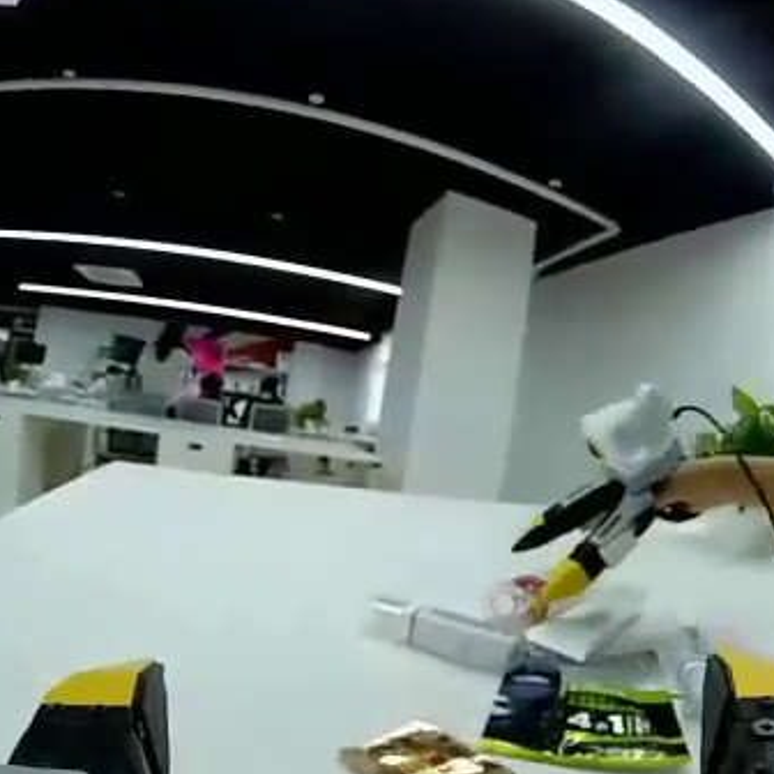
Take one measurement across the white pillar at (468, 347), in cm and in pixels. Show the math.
Physical size ≈ 94.5 cm
Edge pixels: (392, 337), (522, 355)
Size in the image = √((522 − 392)² + (355 − 337)²) = 131 px
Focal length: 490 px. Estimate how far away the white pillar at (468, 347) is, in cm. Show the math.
Depth = focal length × physical size ÷ size in the image = 490 × 94.5 ÷ 131 = 353.5 cm
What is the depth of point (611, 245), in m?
3.407
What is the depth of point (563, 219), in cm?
344.5
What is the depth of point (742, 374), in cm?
237.2
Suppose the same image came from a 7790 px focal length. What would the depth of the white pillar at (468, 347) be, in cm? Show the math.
Depth = focal length × physical size ÷ size in the image = 7790 × 94.5 ÷ 131 = 5619.5 cm
